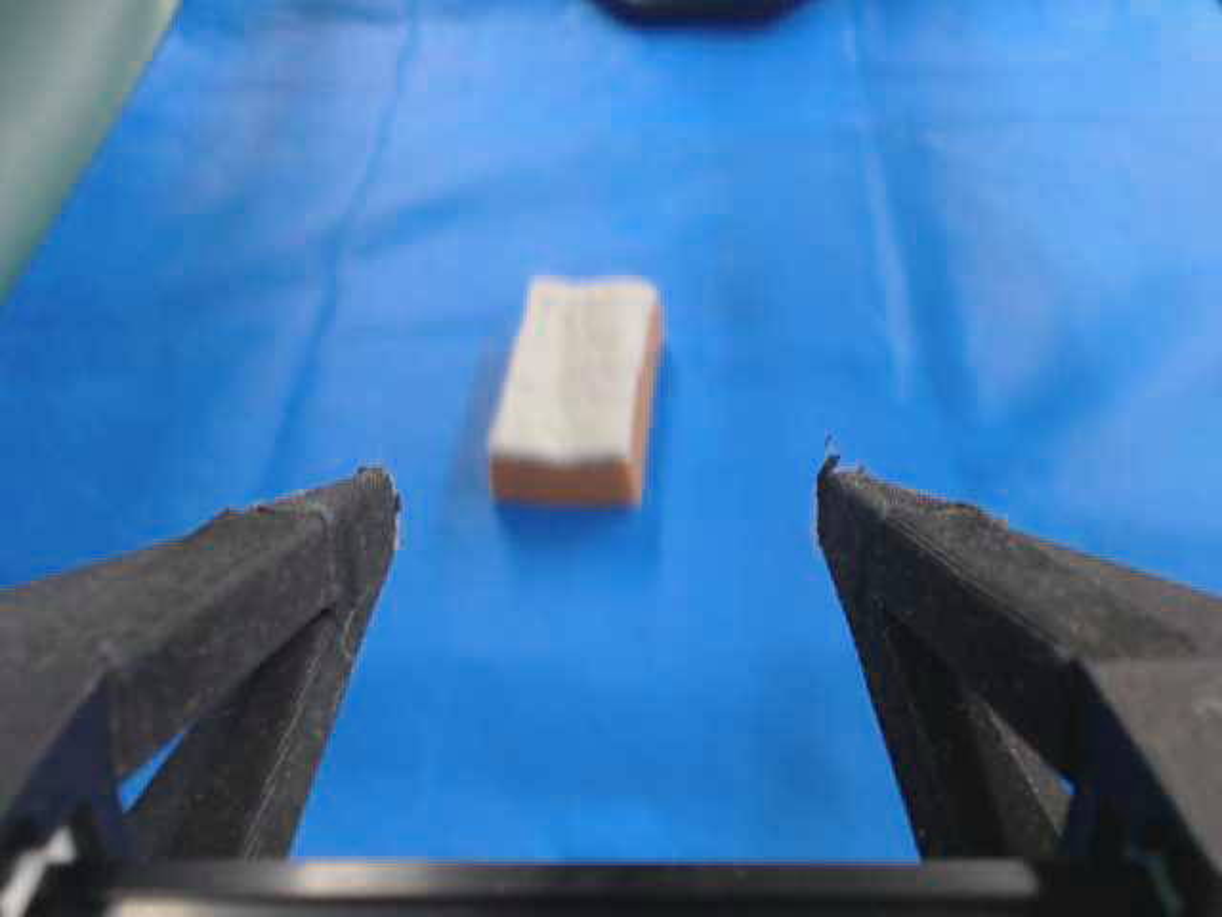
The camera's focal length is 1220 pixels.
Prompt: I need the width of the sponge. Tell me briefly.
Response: Just about 5.9 centimetres.

